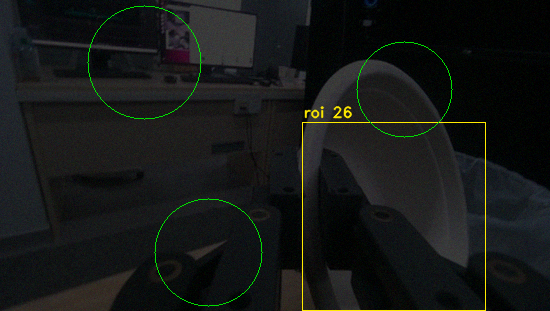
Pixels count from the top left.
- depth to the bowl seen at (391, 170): 0.19 meters
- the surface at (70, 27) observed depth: 1.39 meters
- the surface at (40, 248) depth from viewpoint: 1.26 meters
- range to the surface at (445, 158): 0.19 meters
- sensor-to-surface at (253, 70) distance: 2.01 meters
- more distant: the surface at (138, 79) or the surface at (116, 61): the surface at (116, 61)
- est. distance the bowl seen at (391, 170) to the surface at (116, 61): 2.01 meters
